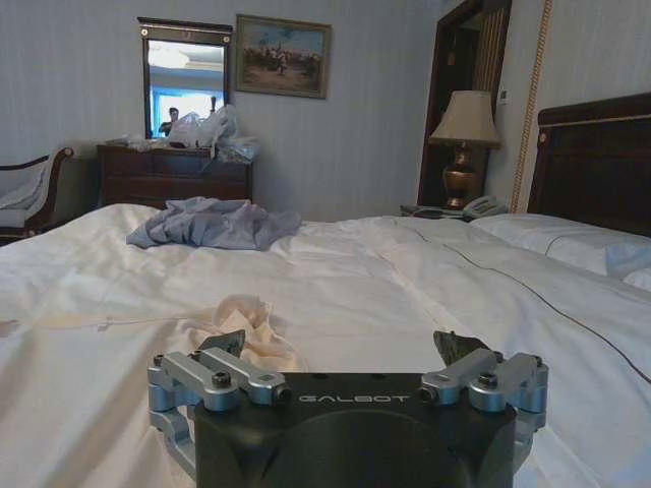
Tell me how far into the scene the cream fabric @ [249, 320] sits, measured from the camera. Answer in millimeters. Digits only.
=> 649
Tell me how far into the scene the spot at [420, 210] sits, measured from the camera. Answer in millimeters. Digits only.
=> 2444
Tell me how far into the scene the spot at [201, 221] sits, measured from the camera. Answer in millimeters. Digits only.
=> 1199
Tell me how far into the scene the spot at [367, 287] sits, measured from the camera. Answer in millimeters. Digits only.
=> 891
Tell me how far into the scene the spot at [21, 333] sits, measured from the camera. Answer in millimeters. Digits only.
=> 575
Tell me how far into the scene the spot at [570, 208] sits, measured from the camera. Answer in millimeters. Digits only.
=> 1851
